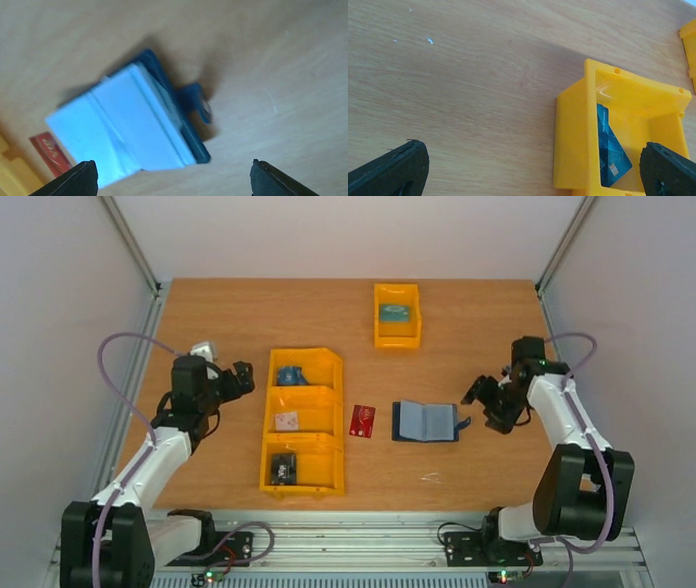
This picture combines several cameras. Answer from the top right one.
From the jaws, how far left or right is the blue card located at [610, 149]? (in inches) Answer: 3.3 in to the right
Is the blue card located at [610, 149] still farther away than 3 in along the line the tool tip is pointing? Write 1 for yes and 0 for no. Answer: 1
